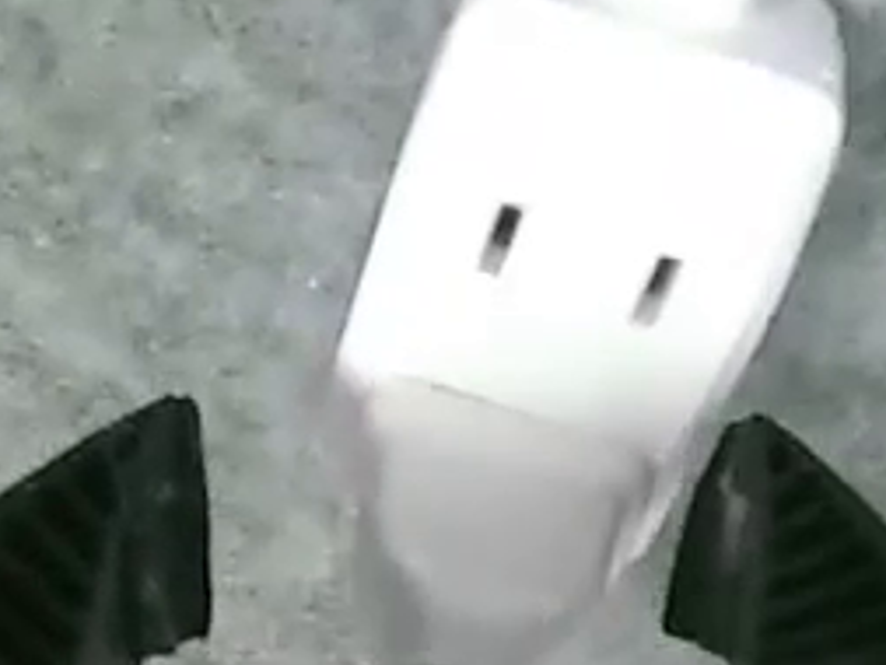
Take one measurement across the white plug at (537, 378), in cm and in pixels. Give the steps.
Actual span ≈ 2.9 cm
Edges: (351, 304), (709, 447)
Span in the image = √((709 - 351)² + (447 - 304)²) = 386 px
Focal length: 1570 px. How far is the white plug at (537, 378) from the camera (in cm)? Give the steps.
Depth = focal length · actual span / span in the image = 1570 · 2.9 / 386 = 11.8 cm
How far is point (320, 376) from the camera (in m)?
0.15
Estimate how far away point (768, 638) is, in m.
0.10
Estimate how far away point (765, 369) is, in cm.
13.9
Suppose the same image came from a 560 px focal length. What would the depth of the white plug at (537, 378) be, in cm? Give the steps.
Depth = focal length · actual span / span in the image = 560 · 2.9 / 386 = 4.2 cm
